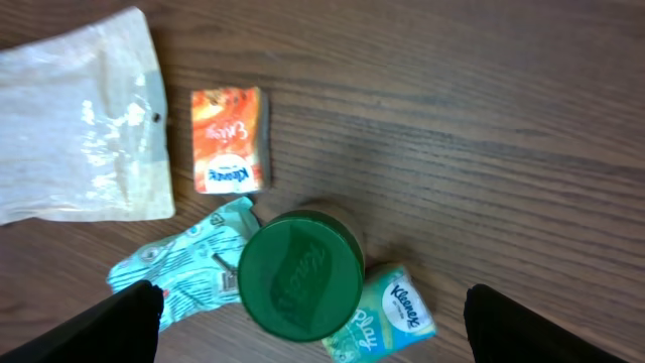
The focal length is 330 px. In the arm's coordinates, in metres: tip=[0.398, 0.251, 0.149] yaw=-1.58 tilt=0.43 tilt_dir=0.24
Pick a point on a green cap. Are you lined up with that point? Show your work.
Green cap: at (300, 268)
Spot straight below the gripper: (335, 248)
Gap right in the picture ≈ -0.017 m
Gap up in the picture ≈ -0.011 m
Picture right, in the arm's axes = (cos(yaw), sin(yaw)) = (cos(-1.58), sin(-1.58)) = (-0.009, -1.000)
Picture up, in the arm's axes = (-sin(yaw), cos(yaw)) = (1.000, -0.009)
Move = gap right × picture right + gap up × picture up = -0.017 × (-0.009, -1.000) + (-0.011) × (1.000, -0.009) = (-0.011, 0.017) m
Goal = tip + move = (0.398, 0.251) + (-0.011, 0.017) = (0.387, 0.268) m
Length of the move = √((-0.011)² + 0.017²) = 0.02025 m
Lined up (within 0.02 m)? 0.02025 ≥ 0.02, so no
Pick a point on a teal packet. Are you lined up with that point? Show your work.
Teal packet: at (186, 262)
Spot straight below the gripper: (335, 248)
Gap right in the picture ≈ -0.112 m
Gap up in the picture ≈ -0.027 m
Picture right, in the arm's axes = (cos(yaw), sin(yaw)) = (cos(-1.58), sin(-1.58)) = (-0.009, -1.000)
Picture up, in the arm's axes = (-sin(yaw), cos(yaw)) = (1.000, -0.009)
Move = gap right × picture right + gap up × picture up = -0.112 × (-0.009, -1.000) + (-0.027) × (1.000, -0.009) = (-0.026, 0.112) m
Goal = tip + move = (0.398, 0.251) + (-0.026, 0.112) = (0.372, 0.363) m
Length of the move = √((-0.026)² + 0.112²) = 0.115 m
Lined up (within 0.02 m)? 0.115 ≥ 0.02, so no
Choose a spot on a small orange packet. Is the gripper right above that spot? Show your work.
Small orange packet: at (229, 109)
Spot straight below the gripper: (335, 248)
Gap right in the picture ≈ -0.079 m
Gap up in the picture ≈ 0.083 m
Picture right, in the arm's axes = (cos(yaw), sin(yaw)) = (cos(-1.58), sin(-1.58)) = (-0.009, -1.000)
Picture up, in the arm's axes = (-sin(yaw), cos(yaw)) = (1.000, -0.009)
Move = gap right × picture right + gap up × picture up = -0.079 × (-0.009, -1.000) + 0.083 × (1.000, -0.009) = (0.084, 0.078) m
Goal = tip + move = (0.398, 0.251) + (0.084, 0.078) = (0.482, 0.329) m
Length of the move = √(0.084² + 0.078²) = 0.115 m
Lined up (within 0.02 m)? 0.115 ≥ 0.02, so no
